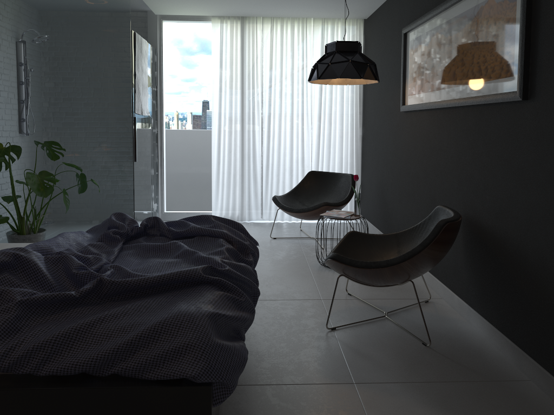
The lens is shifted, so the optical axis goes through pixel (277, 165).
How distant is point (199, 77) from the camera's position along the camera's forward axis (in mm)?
5875

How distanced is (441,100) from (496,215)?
1.06 metres

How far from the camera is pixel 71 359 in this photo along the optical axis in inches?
63.4

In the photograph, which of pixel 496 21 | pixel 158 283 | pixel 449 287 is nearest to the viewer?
pixel 158 283

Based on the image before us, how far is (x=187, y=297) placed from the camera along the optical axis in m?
1.88

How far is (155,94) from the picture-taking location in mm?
5711

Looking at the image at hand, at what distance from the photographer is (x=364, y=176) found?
5777 mm

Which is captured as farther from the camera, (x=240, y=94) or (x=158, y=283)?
(x=240, y=94)

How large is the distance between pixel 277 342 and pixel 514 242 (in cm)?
136

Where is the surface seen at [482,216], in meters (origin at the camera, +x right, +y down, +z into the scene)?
(1.20, 0.30, 2.78)

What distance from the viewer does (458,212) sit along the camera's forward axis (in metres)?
3.12

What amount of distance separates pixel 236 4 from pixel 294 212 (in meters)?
2.28

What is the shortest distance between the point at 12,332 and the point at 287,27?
4758 mm

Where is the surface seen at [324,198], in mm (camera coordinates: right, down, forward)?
(521, 365, 5263)

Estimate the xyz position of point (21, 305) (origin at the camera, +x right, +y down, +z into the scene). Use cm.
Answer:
(-92, 51, 173)

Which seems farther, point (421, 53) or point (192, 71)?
point (192, 71)

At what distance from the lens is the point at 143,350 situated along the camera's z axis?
164 cm

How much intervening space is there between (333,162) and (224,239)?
3.48m

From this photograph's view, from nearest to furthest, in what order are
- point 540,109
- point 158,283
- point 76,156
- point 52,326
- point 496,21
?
1. point 52,326
2. point 158,283
3. point 540,109
4. point 496,21
5. point 76,156

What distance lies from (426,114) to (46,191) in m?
2.99

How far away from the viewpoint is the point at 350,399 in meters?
2.11

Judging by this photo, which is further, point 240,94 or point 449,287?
point 240,94

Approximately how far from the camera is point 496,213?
2630 mm
